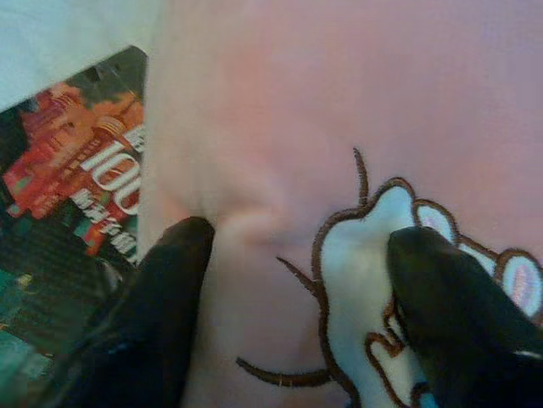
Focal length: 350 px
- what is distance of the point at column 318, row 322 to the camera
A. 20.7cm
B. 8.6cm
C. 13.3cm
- B
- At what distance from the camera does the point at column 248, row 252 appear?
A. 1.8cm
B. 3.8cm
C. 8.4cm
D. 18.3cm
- C
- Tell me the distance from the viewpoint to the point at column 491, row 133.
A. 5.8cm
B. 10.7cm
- B
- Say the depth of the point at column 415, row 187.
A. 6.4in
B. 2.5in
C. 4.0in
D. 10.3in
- C
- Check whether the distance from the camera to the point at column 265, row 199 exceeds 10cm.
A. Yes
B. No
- B
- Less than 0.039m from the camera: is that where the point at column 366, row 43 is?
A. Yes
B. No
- B
